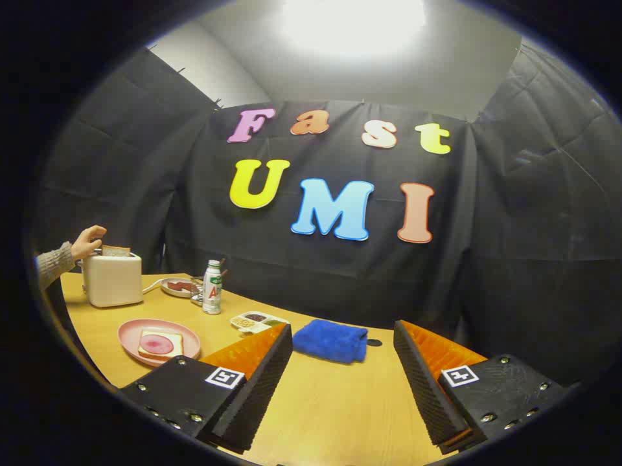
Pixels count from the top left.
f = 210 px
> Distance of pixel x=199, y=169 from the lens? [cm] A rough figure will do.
108
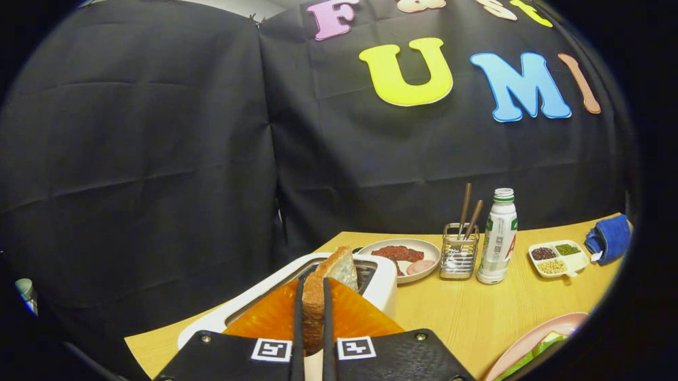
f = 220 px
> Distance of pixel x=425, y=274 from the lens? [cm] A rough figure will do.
39
